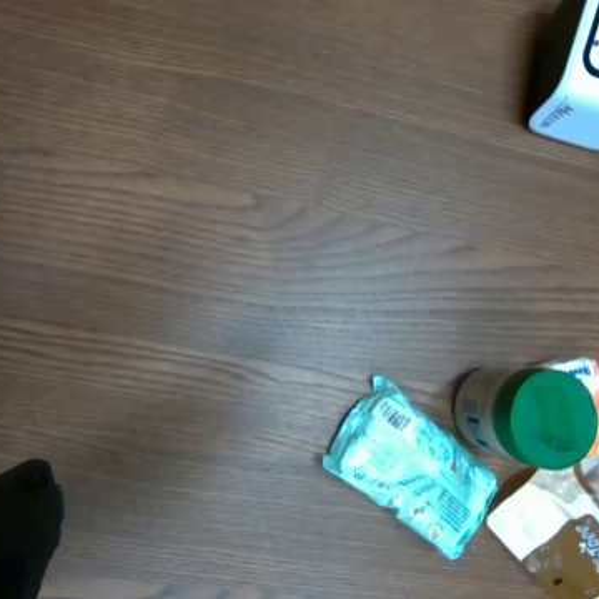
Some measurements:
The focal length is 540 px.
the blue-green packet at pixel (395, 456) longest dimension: 12.1 centimeters
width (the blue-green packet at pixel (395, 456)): 6.8 centimeters
